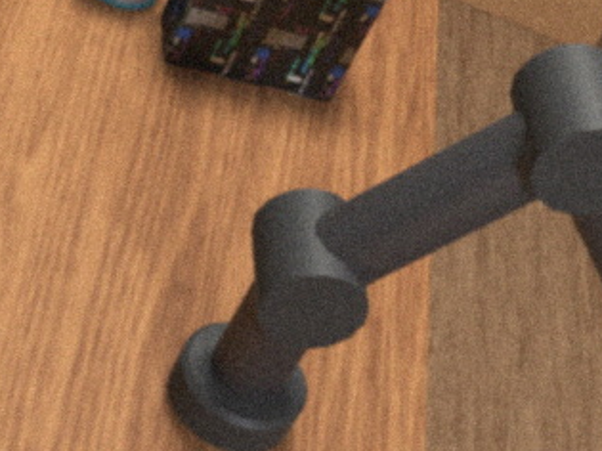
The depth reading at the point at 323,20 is 137 centimeters.
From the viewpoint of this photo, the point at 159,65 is 138 centimeters away.
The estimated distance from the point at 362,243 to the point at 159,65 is 40 centimeters.
